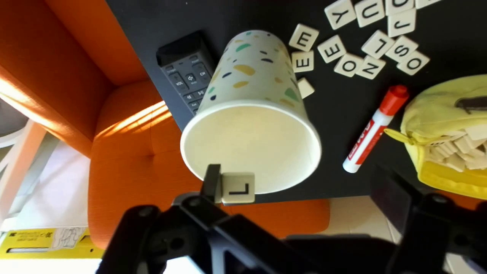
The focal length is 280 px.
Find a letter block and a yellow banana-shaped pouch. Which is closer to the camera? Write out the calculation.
Letter block: pixel (237, 187), depth: about 15.2 cm
Yellow banana-shaped pouch: pixel (437, 98), depth: about 24.1 cm
Compare the depths: 15.2 < 24.1
Closer to the camera: letter block
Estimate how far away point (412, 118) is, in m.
0.246
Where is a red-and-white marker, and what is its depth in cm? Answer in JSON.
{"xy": [374, 131], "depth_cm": 28.1}
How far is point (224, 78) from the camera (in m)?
0.173
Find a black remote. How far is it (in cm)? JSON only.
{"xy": [188, 72], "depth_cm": 24.4}
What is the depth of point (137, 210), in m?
0.107
